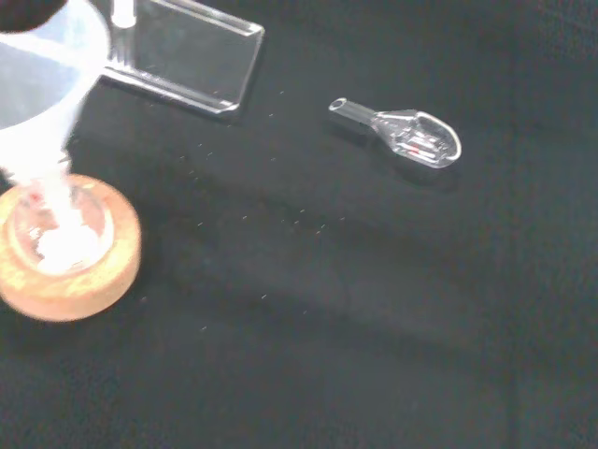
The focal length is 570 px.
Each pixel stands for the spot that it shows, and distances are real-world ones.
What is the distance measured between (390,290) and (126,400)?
17.9cm

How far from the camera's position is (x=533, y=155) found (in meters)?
0.495

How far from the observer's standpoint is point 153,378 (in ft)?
1.031

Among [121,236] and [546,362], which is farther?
[546,362]

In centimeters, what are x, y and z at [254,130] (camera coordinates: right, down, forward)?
(-3.5, -7.0, 42.2)

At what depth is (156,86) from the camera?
416 mm

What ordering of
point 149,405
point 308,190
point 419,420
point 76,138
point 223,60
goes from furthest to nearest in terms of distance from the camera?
point 223,60, point 308,190, point 76,138, point 419,420, point 149,405

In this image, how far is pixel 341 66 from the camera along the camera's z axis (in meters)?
0.483

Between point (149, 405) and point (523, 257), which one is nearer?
point (149, 405)

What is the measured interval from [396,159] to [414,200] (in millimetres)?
39

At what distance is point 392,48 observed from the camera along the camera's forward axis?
1.689ft

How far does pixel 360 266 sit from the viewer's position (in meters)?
0.388

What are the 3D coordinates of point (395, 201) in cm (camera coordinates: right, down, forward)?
(7.0, -1.8, 42.6)

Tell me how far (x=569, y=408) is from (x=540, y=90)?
302 mm

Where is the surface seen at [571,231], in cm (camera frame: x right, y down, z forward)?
(21.6, 0.5, 46.2)

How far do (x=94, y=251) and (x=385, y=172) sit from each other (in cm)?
22.5

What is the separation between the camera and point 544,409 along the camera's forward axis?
37.3 cm

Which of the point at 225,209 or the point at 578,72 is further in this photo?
the point at 578,72

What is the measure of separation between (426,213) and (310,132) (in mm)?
107

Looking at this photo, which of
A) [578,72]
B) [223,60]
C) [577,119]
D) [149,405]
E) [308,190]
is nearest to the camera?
[149,405]

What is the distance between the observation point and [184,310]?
338 mm

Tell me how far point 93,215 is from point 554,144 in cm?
39.9

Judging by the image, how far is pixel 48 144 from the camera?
222 mm
